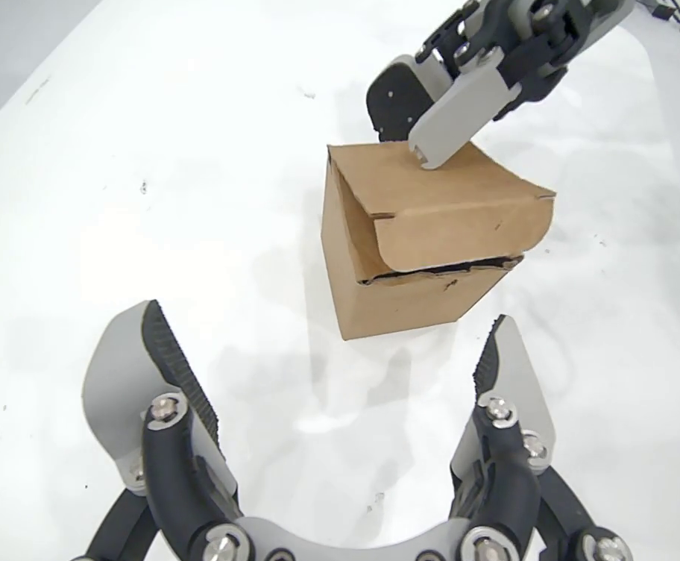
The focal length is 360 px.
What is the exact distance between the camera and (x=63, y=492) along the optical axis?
0.17 m

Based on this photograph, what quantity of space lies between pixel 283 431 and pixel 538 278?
21.3 cm

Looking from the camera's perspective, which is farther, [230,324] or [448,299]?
[230,324]

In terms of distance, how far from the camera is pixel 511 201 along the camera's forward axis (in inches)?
6.00

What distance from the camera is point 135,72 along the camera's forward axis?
32.2 centimetres

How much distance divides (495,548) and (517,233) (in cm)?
13.7

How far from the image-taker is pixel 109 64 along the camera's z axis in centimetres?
32.4

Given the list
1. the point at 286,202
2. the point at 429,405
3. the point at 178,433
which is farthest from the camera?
the point at 286,202

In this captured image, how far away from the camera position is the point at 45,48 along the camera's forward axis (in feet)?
4.35

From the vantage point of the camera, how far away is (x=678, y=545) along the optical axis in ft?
0.61

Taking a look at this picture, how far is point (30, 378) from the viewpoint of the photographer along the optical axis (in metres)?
0.20

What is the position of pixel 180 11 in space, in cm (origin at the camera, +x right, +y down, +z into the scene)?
(-15.6, -26.2, 36.6)

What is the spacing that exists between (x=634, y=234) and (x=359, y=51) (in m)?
0.30

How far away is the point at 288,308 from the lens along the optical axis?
0.24 metres

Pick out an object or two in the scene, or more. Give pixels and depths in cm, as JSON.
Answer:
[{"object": "carton", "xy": [413, 244], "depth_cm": 14.9}, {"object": "table", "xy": [76, 177], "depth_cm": 26.7}]

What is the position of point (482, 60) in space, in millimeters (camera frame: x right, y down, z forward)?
(63, -97, 161)

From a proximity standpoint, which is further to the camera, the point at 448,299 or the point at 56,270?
the point at 56,270

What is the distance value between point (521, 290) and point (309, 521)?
21.0cm
